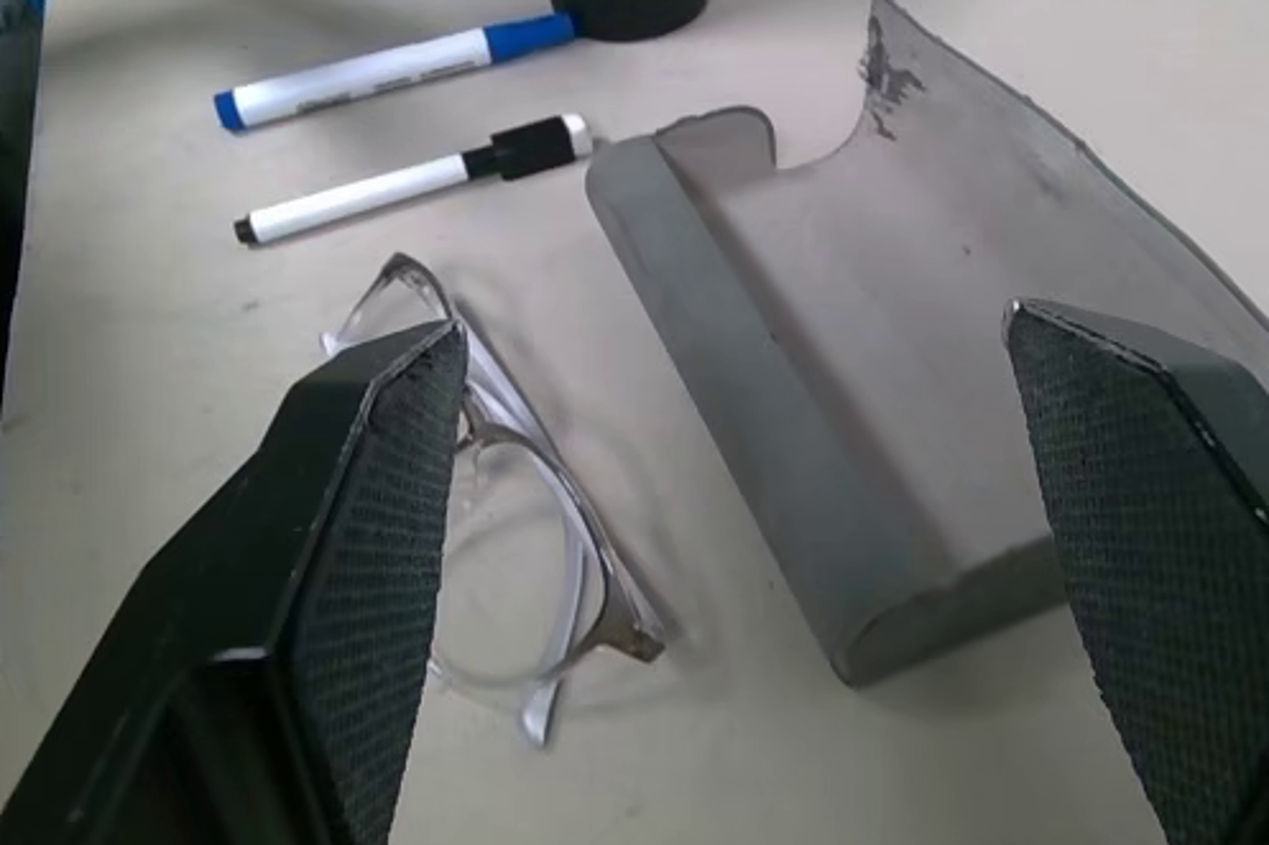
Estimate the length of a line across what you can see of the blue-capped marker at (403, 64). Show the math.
True size ≈ 12.7 cm
Edge pixels: (217, 114), (570, 21)
Size in the image = √((570 − 217)² + (114 − 21)²) = 365 px
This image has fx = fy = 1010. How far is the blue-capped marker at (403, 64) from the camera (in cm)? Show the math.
Depth = focal length × true size ÷ size in the image = 1010 × 12.7 ÷ 365 = 35.1 cm
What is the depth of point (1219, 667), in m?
0.07
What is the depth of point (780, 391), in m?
0.21
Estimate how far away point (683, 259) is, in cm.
24.8
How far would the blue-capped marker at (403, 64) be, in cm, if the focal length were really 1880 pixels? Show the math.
Depth = focal length × true size ÷ size in the image = 1880 × 12.7 ÷ 365 = 65.4 cm
